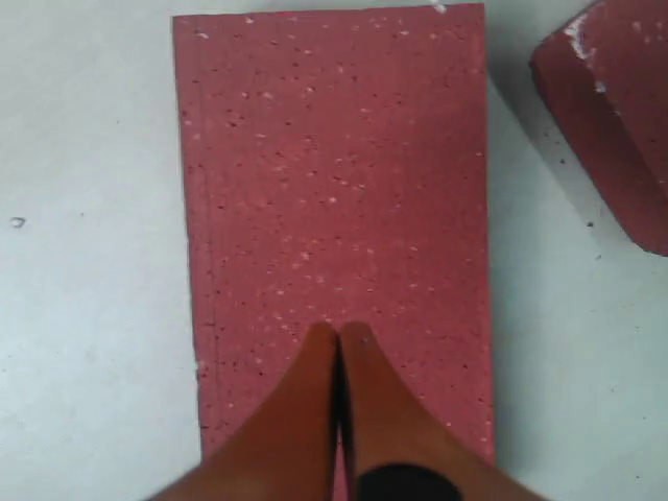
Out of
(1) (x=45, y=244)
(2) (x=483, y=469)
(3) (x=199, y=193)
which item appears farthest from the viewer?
(1) (x=45, y=244)

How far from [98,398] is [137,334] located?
0.036 meters

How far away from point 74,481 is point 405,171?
218mm

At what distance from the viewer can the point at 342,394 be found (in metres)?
0.098

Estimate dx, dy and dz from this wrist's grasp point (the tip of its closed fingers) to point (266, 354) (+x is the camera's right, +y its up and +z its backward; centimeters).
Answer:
(-2.8, -1.9, -8.5)

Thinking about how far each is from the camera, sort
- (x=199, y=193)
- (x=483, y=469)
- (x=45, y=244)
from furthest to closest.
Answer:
(x=45, y=244) → (x=199, y=193) → (x=483, y=469)

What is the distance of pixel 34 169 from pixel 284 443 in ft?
0.725

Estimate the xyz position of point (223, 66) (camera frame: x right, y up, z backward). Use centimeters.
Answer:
(-4.1, 6.1, -19.5)

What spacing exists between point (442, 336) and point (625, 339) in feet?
0.410

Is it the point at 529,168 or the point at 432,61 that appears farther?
the point at 529,168

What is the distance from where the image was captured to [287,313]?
205 mm

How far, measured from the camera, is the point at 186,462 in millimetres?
257

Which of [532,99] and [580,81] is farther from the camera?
[532,99]

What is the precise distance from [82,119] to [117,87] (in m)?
0.022

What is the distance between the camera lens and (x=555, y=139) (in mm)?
257

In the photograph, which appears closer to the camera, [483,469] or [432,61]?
[483,469]

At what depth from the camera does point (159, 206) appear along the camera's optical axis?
246 millimetres

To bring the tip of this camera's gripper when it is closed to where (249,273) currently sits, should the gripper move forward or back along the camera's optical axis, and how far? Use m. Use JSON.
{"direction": "forward", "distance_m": 0.082}

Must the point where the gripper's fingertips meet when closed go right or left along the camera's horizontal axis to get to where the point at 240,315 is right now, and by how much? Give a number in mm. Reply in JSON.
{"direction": "left", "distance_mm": 38}

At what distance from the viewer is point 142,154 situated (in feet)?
0.798

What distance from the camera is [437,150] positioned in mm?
204

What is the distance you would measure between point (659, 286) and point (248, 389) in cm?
21.5

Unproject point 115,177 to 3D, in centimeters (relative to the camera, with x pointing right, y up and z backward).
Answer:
(-10.2, 2.3, -24.3)

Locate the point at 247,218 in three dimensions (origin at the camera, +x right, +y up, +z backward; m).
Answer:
(-0.033, 0.003, -0.201)

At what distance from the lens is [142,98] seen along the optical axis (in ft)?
0.792

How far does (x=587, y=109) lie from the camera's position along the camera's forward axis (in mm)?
224

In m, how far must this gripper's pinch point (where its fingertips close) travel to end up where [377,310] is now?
0.089
